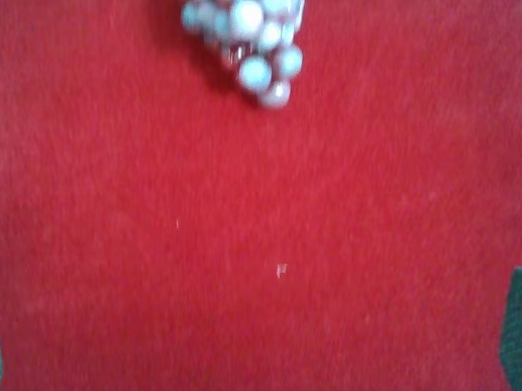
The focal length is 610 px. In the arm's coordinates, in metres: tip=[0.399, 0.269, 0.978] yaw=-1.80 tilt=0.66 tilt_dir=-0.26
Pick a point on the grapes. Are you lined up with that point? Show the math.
Grapes: pixel (248, 9)
Spot straight below the gripper: (232, 330)
Error right in the image: about 0.012 m
Error up in the image: about 0.154 m
Image right, in the arm's axes = (cos(yaw), sin(yaw)) = (cos(-1.80), sin(-1.80)) = (-0.227, -0.974)
Image up, in the arm's axes = (-sin(yaw), cos(yaw)) = (0.974, -0.227)
Move = error right * image right + error up * image up = 0.012 * (-0.227, -0.974) + 0.154 * (0.974, -0.227) = (0.147, -0.047) m
Goal = tip + move = (0.399, 0.269) + (0.147, -0.047) = (0.546, 0.222) m
Length of the move = sqrt(0.147^2 + (-0.047)^2) = 0.154 m
Lined up (within 0.02 m)? 0.154 >= 0.02, so no
